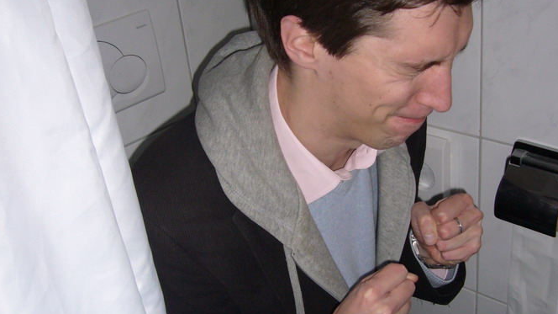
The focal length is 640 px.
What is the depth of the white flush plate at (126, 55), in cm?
133.2
